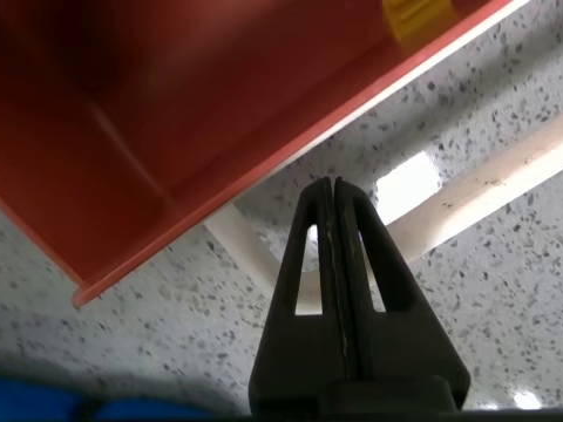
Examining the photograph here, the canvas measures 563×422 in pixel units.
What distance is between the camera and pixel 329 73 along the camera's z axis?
0.415ft

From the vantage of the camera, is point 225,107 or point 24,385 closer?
point 225,107

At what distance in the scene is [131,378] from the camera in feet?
0.575

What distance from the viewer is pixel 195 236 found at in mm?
153

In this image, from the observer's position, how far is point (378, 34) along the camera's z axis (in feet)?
0.401

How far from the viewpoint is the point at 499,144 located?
142 mm

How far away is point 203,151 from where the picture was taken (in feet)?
0.451

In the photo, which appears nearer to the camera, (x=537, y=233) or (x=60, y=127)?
(x=60, y=127)

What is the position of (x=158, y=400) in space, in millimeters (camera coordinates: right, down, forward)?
(-56, 87, 177)

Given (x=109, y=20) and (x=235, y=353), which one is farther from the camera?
(x=235, y=353)

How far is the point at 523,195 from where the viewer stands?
0.149 metres

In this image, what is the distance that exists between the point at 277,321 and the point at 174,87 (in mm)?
93

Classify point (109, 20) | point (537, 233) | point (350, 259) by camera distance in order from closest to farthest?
point (350, 259)
point (109, 20)
point (537, 233)

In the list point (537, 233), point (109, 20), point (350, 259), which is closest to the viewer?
point (350, 259)

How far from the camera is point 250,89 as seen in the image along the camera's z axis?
0.132 m

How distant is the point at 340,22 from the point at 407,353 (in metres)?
0.104

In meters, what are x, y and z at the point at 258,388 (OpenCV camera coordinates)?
(-0.004, 0.031, 0.065)

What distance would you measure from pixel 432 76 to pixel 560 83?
0.162 ft

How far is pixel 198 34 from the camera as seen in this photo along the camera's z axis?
12.7cm

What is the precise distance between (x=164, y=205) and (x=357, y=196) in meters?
0.068

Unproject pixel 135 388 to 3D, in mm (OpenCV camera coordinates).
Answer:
(-67, 82, 177)

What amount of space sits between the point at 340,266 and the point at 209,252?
0.078 metres

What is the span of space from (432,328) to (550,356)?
15.4 cm
